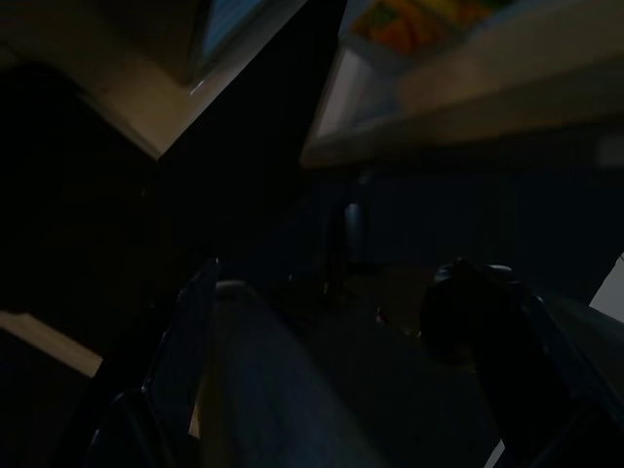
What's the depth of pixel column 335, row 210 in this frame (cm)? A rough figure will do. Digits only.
67

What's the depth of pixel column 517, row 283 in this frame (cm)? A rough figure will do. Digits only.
8

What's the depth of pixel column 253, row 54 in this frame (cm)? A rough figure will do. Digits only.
56

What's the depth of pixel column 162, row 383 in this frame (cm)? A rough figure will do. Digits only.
7

